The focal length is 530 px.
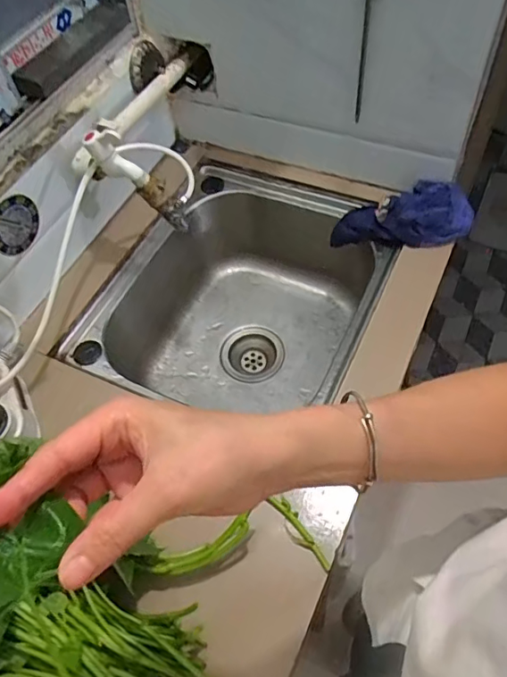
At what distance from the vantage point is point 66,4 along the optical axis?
2.328 ft

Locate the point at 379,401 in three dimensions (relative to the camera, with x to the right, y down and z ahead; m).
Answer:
(0.080, 0.040, 0.334)

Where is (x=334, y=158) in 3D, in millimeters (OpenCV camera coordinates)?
(128, -284, 837)

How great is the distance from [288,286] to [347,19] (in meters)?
0.441

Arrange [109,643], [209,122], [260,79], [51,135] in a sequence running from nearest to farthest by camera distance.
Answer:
[109,643]
[51,135]
[260,79]
[209,122]

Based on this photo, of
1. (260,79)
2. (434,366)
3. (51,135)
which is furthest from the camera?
(434,366)

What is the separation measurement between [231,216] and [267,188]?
8.2 cm

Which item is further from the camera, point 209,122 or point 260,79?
point 209,122

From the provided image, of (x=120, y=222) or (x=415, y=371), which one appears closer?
(x=120, y=222)

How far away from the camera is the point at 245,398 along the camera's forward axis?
866mm

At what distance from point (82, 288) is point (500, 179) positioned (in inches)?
71.14

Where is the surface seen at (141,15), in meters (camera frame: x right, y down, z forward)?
(-0.161, -0.464, 0.761)

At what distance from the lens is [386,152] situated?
0.782 metres

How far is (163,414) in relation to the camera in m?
0.273

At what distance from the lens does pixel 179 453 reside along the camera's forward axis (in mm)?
256

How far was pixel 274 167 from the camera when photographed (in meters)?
0.872

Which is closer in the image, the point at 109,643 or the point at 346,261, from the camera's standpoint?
the point at 109,643

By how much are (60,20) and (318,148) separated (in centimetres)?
40.3

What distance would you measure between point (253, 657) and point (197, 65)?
91.6 centimetres

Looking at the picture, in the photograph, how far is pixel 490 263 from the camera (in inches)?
67.62

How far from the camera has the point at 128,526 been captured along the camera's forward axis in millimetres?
241

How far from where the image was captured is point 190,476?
253mm

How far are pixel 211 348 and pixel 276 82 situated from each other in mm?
434
